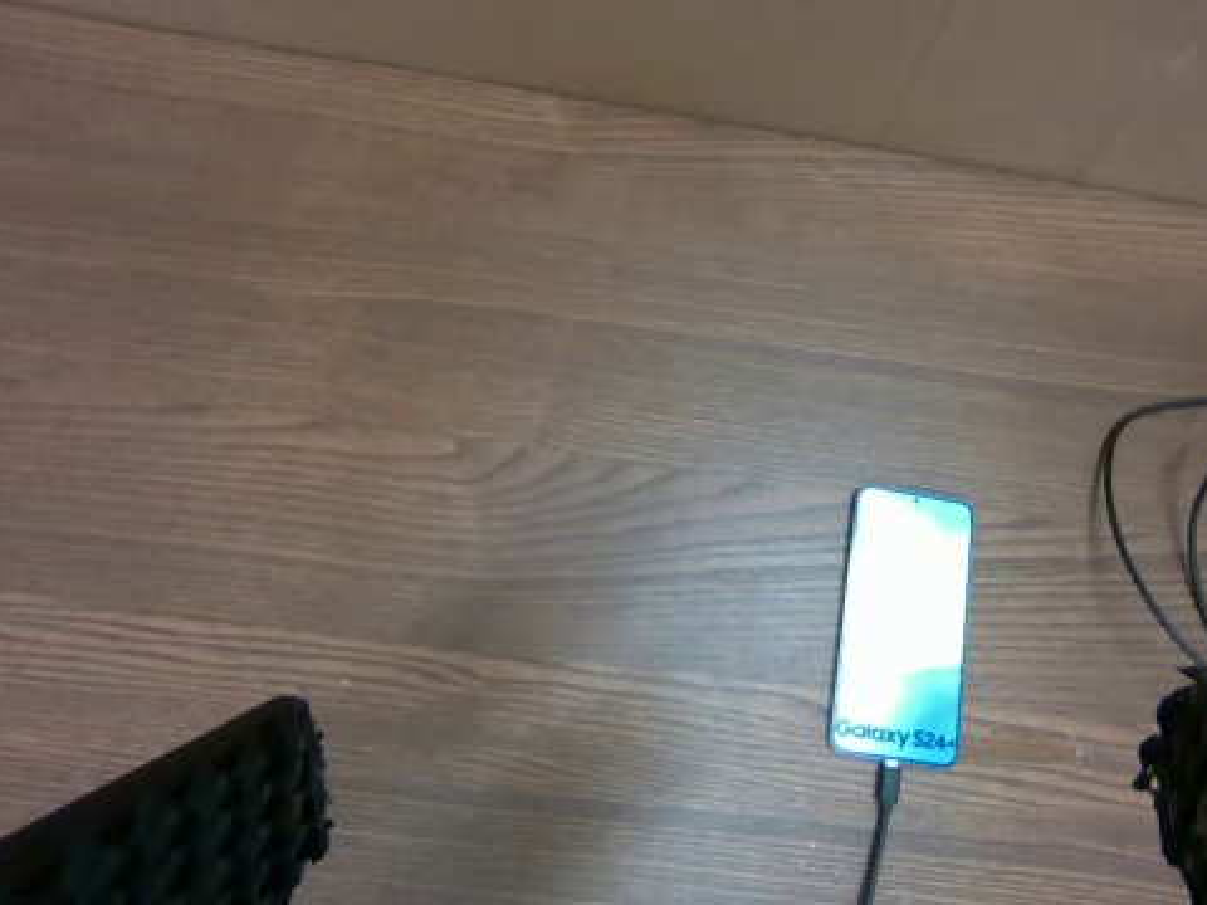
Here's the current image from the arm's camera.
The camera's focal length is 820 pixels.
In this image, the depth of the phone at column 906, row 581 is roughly 49.3 centimeters.
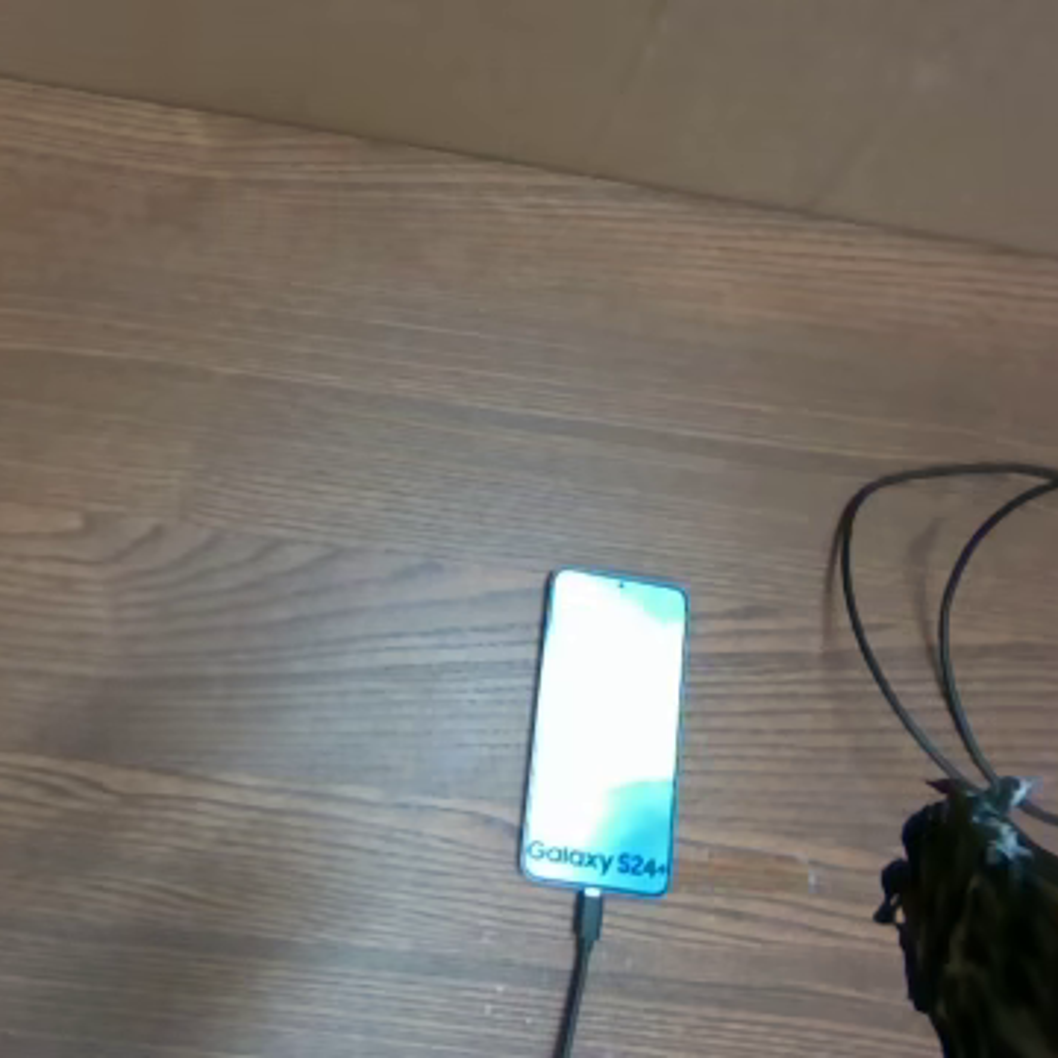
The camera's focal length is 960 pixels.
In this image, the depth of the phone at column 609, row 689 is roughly 49.2 centimeters.
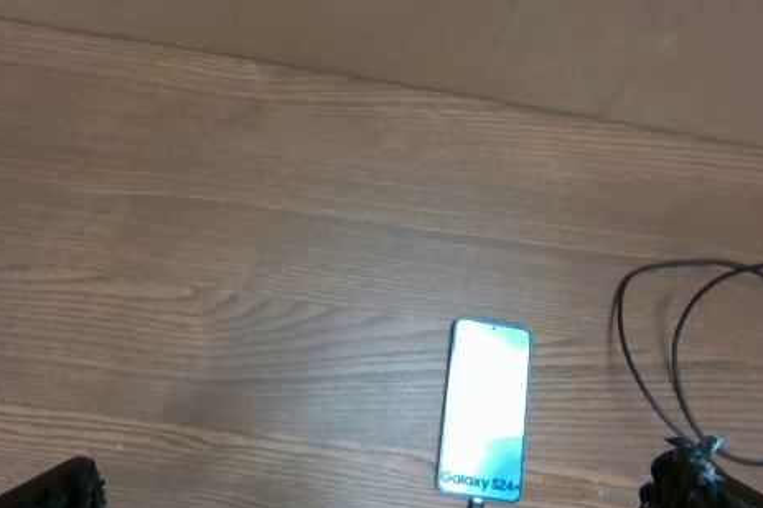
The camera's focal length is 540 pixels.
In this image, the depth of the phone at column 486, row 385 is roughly 49.1 centimeters.
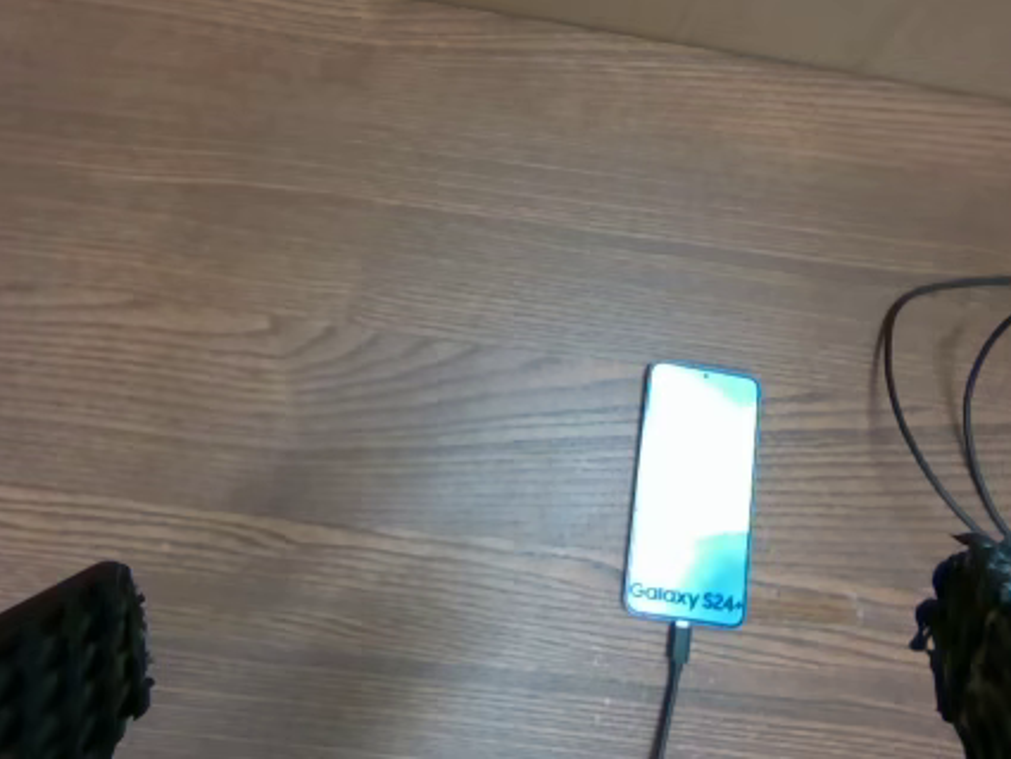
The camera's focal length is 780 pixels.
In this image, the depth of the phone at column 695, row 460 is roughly 49.1 centimeters.
